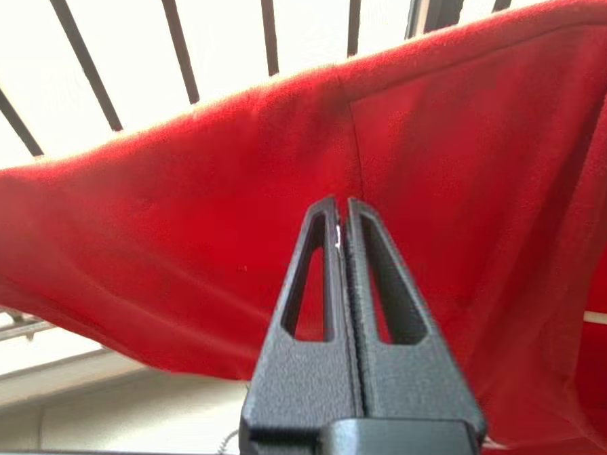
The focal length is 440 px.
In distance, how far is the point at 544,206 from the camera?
0.490 ft

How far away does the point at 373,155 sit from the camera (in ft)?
0.474

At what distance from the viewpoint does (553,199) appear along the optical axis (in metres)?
0.149

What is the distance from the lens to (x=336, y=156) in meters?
0.147

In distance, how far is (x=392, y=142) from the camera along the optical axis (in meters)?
0.143

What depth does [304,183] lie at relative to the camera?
15.0 centimetres
